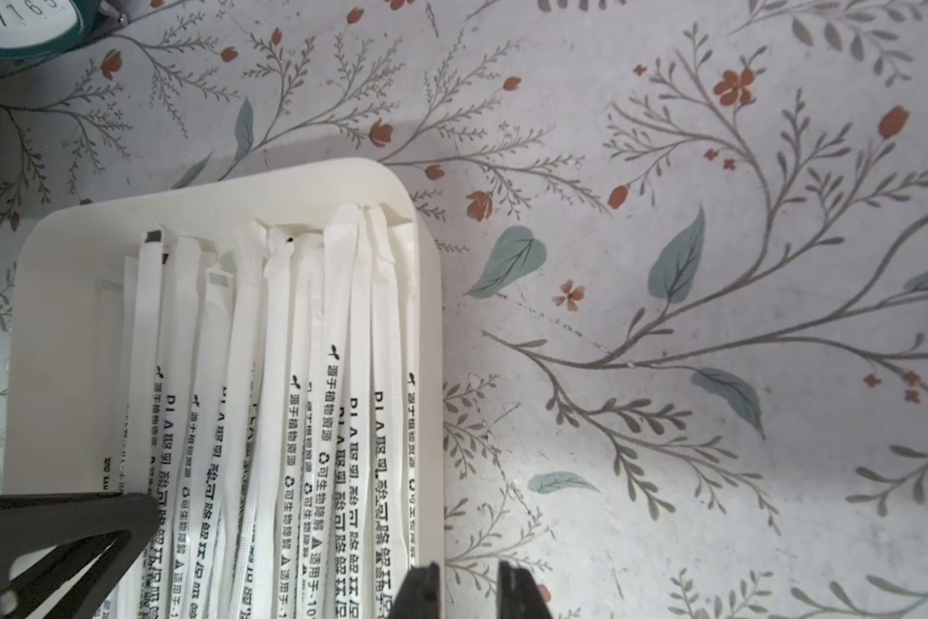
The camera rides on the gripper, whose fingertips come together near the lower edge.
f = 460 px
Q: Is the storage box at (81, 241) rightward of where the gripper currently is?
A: No
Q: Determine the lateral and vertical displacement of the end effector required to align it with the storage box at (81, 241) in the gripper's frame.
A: 178 millimeters to the left, 32 millimeters up
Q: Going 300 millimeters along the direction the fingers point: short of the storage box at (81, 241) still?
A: No
